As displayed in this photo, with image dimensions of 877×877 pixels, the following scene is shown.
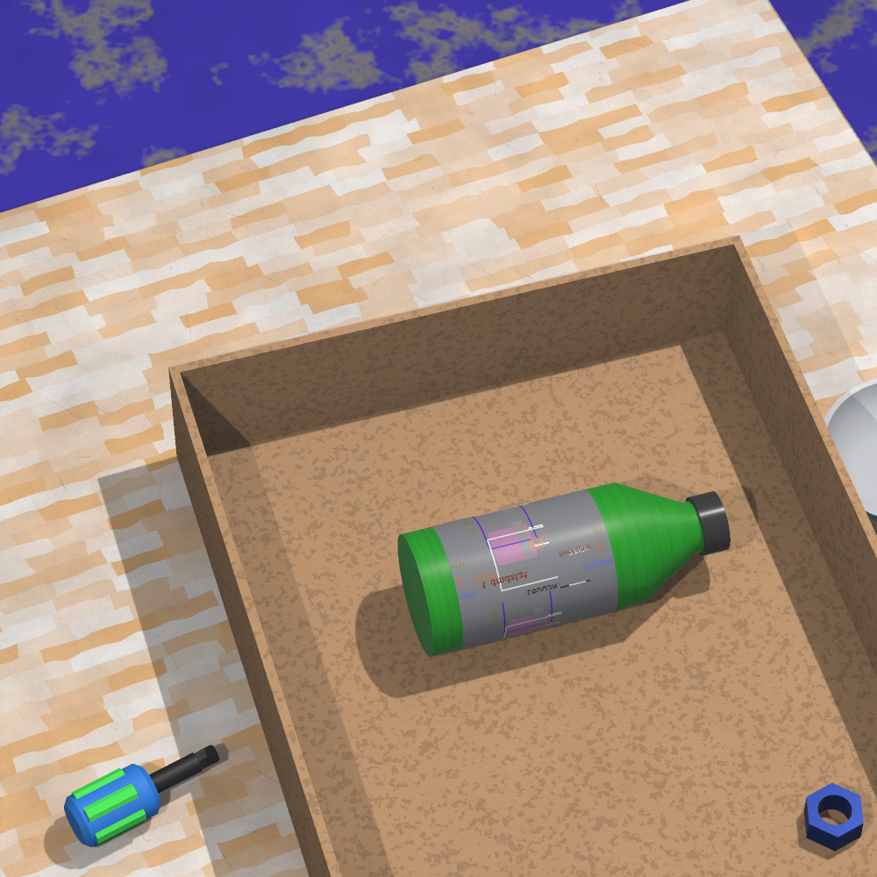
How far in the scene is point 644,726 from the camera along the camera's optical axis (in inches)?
64.98

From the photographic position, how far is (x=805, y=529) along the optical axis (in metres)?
1.72

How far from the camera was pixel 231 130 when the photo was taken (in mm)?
2700

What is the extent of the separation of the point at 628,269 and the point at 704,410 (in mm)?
90

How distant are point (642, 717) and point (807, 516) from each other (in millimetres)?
147

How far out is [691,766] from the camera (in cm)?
163.7

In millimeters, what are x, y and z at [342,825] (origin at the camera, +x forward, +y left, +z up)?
(1617, 46, -184)

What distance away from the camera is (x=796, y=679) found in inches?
65.64

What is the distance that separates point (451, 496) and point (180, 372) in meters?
0.15

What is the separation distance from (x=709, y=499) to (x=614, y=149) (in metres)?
0.28

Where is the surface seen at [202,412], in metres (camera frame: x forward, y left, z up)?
(1.717, 0.119, 0.013)

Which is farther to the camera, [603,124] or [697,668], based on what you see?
[603,124]

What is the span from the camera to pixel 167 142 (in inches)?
105.98

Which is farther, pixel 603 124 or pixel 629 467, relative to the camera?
pixel 603 124

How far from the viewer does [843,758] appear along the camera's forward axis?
164.1 cm

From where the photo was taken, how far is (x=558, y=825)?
161.8 cm

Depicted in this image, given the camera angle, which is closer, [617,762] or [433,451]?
[617,762]
